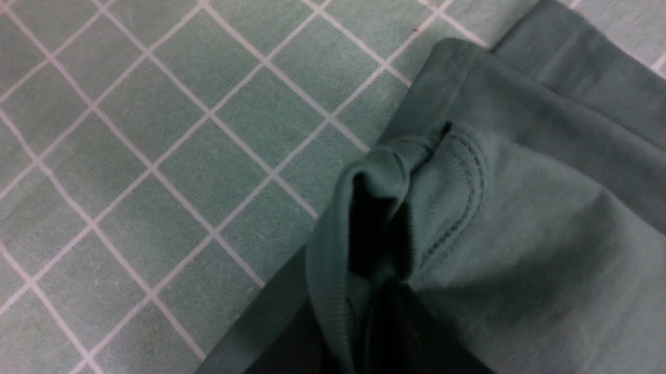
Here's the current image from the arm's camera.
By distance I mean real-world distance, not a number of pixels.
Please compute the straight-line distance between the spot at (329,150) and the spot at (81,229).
Just about 128 mm.
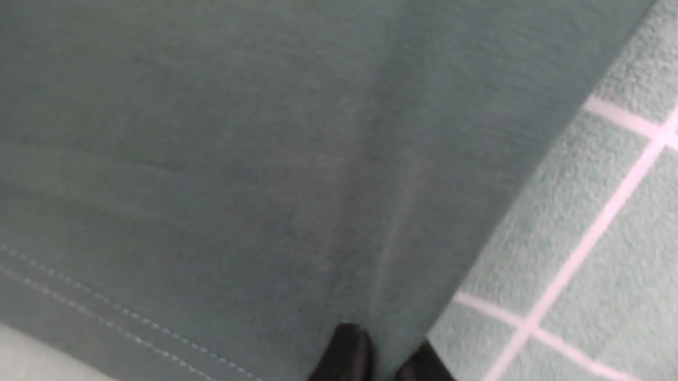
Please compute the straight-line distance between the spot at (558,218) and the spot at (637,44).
Just about 36 mm.
